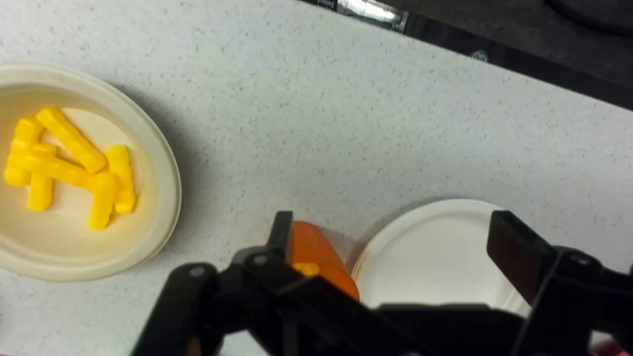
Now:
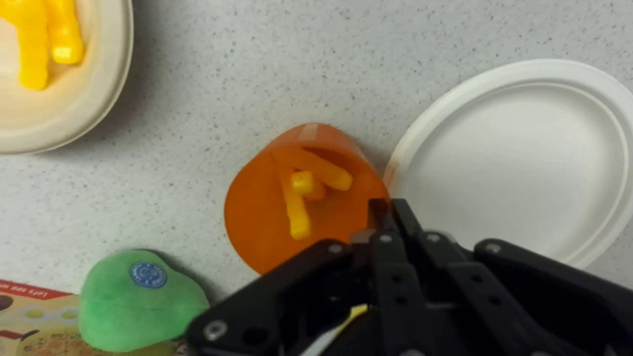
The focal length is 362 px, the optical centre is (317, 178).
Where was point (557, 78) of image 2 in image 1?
[465, 210]
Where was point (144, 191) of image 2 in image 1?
hidden
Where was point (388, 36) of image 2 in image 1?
[351, 183]
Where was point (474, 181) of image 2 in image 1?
[416, 272]
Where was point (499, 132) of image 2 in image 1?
[431, 240]
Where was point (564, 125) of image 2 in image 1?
[476, 233]
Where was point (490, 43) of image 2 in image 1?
[421, 185]
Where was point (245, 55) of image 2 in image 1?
[251, 198]
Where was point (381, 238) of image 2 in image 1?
on the gripper
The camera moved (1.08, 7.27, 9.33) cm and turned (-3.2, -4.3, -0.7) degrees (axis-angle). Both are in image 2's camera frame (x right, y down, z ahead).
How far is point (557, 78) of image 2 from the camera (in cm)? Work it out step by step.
Same point in image 1: (465, 210)
Lens distortion: small
With the camera's turn undone = (465, 210) rotated by (3.2, 4.3, 0.7) degrees = (497, 192)
Shift in y = 192 - 78 = 114 px
Pixels from centre = 192 - 178 = 14 px
Depth = (focal length * move down - pixels from centre * move ahead) / shift = (362 * 7.27 - 14 * 9.33) / 114 = (2631.74 - 130.62) / 114 = 2501.12 / 114 = 21.9 cm
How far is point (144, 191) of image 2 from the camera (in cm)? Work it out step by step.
Same point in image 1: hidden, so can't triangulate
Estimated depth ~ 24.8 cm
